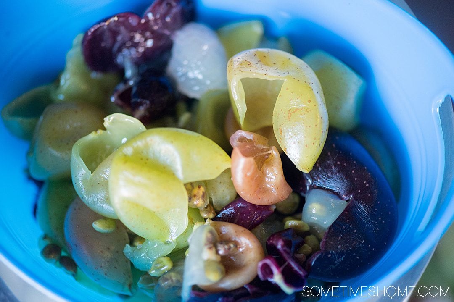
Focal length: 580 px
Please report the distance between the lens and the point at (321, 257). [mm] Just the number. 101
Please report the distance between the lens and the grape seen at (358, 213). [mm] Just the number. 104
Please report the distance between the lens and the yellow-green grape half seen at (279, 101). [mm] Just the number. 106
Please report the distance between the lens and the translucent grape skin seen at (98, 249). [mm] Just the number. 108
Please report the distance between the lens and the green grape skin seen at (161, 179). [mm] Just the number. 98
